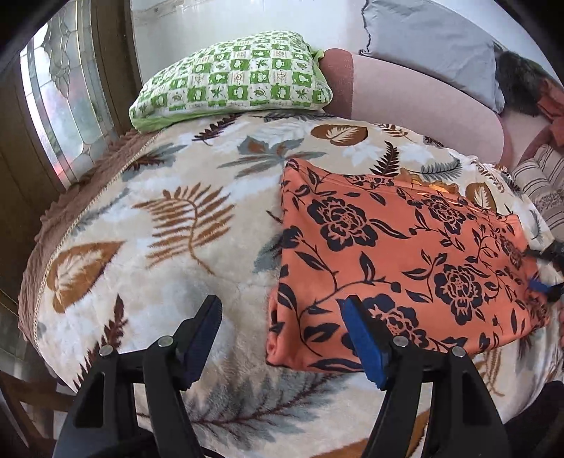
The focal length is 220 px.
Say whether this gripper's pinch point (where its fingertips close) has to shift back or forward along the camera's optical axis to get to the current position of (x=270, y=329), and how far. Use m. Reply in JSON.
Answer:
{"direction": "forward", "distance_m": 0.030}

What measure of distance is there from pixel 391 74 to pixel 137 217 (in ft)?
2.385

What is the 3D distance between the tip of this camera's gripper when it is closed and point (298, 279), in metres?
0.044

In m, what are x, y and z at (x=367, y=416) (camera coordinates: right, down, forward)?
(0.070, 0.143, 0.124)

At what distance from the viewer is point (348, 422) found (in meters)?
0.122

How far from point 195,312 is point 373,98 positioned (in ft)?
2.143

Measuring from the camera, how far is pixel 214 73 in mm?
365

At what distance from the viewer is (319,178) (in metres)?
0.267

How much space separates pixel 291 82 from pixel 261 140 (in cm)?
17.6

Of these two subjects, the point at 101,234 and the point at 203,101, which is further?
the point at 203,101

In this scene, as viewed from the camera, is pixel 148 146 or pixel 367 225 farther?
pixel 148 146

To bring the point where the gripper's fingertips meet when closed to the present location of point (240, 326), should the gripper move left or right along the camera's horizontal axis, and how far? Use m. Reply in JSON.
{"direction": "left", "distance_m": 0.034}

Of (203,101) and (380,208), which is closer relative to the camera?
(380,208)

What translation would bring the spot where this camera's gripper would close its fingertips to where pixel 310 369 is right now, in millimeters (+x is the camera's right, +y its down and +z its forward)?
(22, 60, 10)

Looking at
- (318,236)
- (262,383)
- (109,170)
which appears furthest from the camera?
(109,170)

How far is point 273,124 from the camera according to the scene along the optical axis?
1.371 feet

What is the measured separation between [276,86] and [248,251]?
1.294 feet

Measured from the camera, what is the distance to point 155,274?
191 millimetres

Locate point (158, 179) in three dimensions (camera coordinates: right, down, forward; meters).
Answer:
(-0.204, -0.103, 0.308)

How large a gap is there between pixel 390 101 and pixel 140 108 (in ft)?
2.182

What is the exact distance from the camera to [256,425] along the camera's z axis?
0.124 meters

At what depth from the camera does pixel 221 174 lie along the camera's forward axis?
12.24 inches

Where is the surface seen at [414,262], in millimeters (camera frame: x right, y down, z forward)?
(135, 21, 190)

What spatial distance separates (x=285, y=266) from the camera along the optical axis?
0.176 meters

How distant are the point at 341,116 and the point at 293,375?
628 millimetres

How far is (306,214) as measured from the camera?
0.221 meters

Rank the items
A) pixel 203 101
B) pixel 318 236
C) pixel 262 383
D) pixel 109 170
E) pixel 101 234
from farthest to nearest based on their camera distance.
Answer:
pixel 203 101
pixel 109 170
pixel 101 234
pixel 318 236
pixel 262 383
